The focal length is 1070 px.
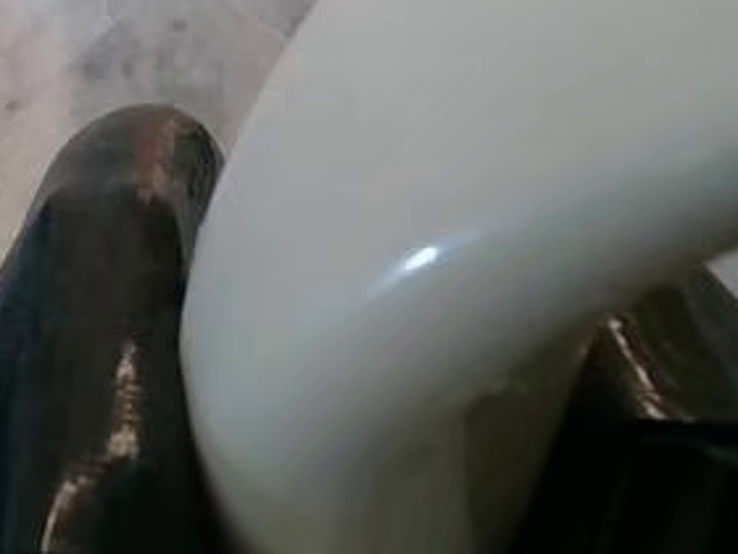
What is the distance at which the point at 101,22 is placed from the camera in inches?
40.37

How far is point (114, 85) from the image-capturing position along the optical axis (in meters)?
0.99

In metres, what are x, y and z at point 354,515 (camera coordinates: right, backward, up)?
(-0.001, -0.062, -0.013)

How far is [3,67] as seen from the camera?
999 millimetres

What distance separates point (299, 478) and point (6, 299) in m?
0.02

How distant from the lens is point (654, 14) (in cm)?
6.3

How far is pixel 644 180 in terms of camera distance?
0.07 metres

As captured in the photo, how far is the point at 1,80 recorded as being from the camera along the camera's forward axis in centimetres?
99.2

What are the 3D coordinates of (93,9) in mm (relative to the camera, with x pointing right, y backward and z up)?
(-276, -1033, 270)

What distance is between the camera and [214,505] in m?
0.06

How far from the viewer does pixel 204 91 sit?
981mm

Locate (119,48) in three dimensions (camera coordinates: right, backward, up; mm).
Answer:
(-242, -1008, 223)

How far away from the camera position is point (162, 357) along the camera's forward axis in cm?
6.2
